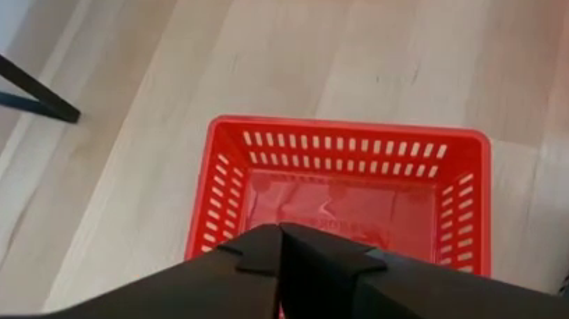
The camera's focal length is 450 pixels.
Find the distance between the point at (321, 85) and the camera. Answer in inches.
About 12.8 inches.
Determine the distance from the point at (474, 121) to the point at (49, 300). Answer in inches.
12.1 inches or so.
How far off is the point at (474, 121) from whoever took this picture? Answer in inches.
It's 12.0 inches away.
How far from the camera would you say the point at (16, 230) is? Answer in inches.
12.2 inches from the camera.
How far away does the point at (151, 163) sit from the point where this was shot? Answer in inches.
It's 12.5 inches away.
